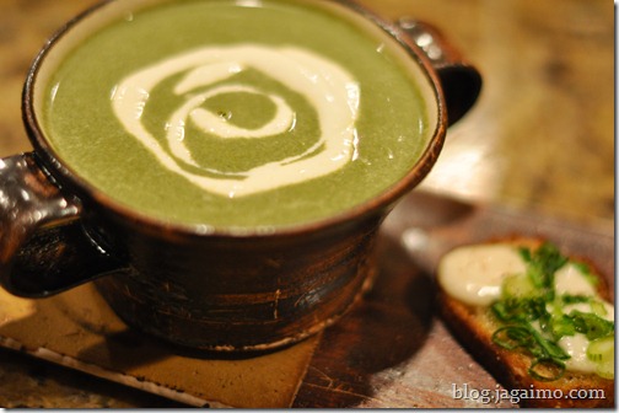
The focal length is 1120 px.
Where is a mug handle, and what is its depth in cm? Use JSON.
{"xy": [446, 66], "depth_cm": 33.1}
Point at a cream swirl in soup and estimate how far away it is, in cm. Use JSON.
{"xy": [220, 125], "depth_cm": 30.7}
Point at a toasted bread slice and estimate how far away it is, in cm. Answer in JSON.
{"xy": [521, 361], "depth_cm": 30.9}
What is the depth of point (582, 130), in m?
0.44
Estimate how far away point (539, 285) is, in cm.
32.4
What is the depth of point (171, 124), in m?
0.31
